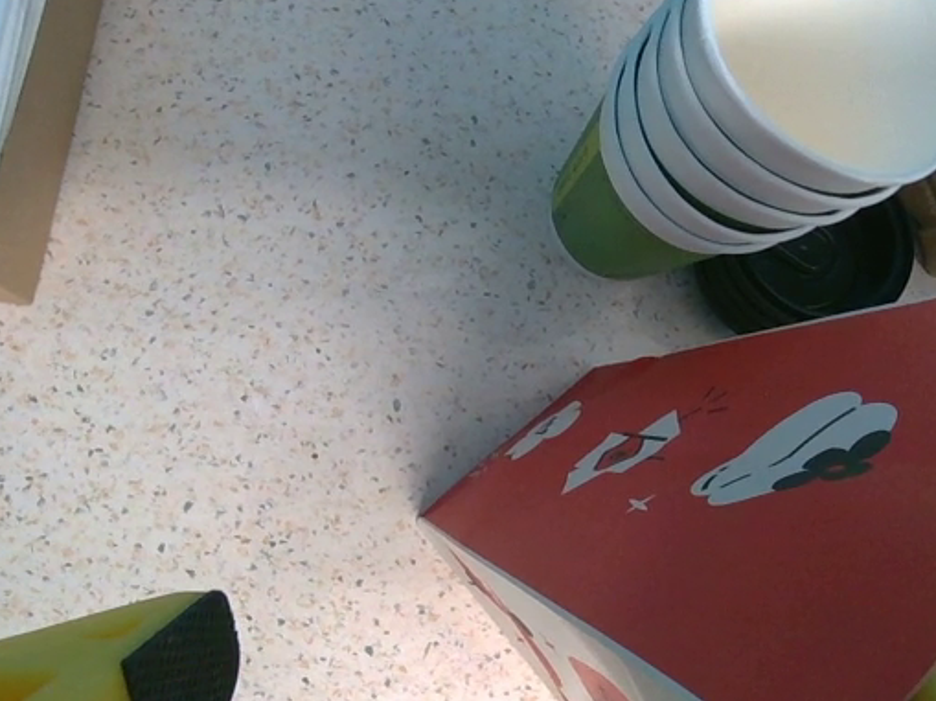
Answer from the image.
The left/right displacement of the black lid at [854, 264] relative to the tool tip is 15.5 cm to the right.
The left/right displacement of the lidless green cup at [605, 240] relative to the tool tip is 3.4 cm to the right.
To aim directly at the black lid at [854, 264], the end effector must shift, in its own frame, down.
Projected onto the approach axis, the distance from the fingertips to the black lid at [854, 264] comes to 25.4 cm.
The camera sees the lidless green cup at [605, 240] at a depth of 28.8 cm.
